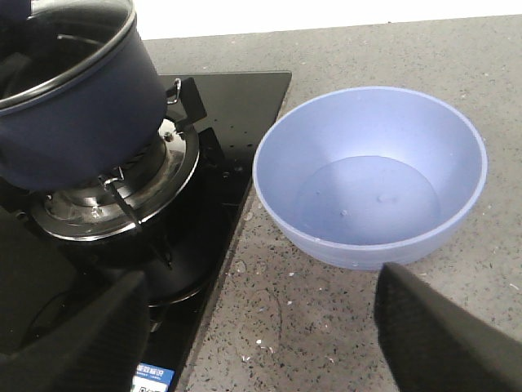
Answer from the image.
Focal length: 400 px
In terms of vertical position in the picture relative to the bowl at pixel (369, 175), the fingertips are further down.
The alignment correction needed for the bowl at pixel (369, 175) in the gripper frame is 8.9 centimeters right and 3.5 centimeters down.
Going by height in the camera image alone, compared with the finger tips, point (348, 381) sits lower.
